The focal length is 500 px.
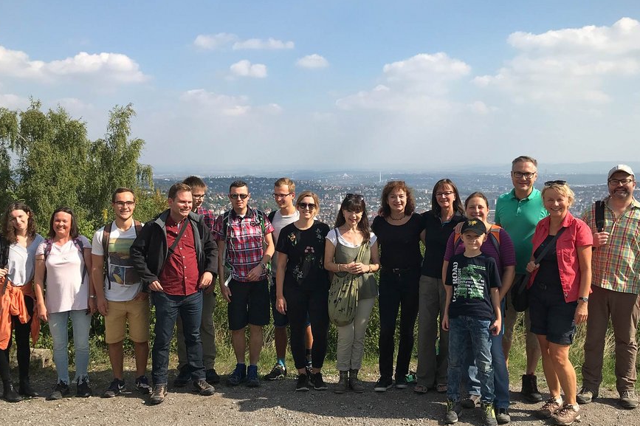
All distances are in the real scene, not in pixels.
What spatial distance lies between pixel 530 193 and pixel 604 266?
937mm

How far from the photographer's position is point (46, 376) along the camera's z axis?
5.57 metres

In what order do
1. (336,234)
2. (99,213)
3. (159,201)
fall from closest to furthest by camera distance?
(336,234)
(159,201)
(99,213)

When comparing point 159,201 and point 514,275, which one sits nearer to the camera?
point 514,275

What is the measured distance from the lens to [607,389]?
5031 millimetres

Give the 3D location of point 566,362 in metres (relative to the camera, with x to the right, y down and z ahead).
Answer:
(2.13, 1.29, 4.27)

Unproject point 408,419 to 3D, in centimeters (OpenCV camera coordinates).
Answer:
(78, 181, 435)

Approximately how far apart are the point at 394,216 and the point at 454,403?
5.95 ft

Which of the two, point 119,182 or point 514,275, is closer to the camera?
point 514,275

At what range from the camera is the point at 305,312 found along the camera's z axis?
5092 mm

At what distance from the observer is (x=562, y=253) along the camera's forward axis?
13.8 ft

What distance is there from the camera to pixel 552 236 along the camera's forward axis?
14.2 ft

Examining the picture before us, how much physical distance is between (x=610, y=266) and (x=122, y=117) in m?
35.1

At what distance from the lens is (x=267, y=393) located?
4989 millimetres

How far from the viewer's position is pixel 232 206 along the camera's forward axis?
5327mm

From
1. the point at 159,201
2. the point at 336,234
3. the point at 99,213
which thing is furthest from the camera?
the point at 99,213

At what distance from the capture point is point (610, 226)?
15.0 feet

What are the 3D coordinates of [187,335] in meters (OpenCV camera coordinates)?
(-1.33, 1.23, 5.03)

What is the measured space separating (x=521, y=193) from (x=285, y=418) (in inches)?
118

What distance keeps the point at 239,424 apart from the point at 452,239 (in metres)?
2.46

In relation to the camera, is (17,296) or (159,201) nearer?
(17,296)

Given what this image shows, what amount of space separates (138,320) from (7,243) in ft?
4.73

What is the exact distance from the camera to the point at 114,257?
4.87 metres
